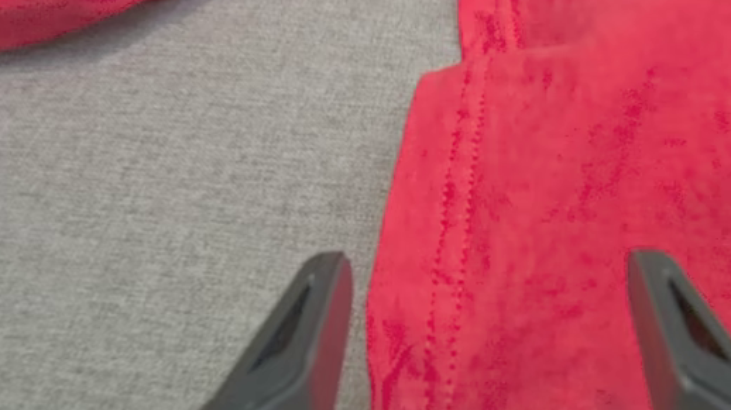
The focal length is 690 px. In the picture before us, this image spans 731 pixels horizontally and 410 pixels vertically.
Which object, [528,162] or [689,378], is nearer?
[689,378]

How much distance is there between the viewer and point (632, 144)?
141 millimetres

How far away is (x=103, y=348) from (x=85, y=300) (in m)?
0.013

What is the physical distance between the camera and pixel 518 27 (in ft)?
0.620

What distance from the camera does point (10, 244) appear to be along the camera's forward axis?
16.8 centimetres

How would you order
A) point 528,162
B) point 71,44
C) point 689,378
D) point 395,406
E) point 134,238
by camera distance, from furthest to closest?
point 71,44, point 134,238, point 528,162, point 395,406, point 689,378

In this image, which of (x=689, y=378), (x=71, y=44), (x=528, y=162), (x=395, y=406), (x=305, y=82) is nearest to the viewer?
(x=689, y=378)

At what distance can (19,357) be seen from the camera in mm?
151

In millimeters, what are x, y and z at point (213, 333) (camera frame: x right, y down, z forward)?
(-30, 26, 148)

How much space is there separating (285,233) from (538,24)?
88mm

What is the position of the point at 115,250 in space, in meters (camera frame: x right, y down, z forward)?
(-0.054, 0.010, 0.164)

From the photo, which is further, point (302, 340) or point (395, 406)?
point (395, 406)

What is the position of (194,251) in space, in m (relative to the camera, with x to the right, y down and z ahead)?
(-0.037, 0.010, 0.162)

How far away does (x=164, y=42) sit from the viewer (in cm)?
21.1

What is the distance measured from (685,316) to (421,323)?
5.0 centimetres

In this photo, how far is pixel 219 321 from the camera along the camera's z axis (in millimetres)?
150

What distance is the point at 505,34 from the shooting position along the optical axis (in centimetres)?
18.8

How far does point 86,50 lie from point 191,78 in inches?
1.36

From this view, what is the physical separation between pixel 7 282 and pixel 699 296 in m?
0.141

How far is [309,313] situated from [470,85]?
8.0 centimetres

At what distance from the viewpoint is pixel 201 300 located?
0.504ft

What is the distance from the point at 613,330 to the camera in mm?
125

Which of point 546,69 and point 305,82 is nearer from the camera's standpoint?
point 546,69
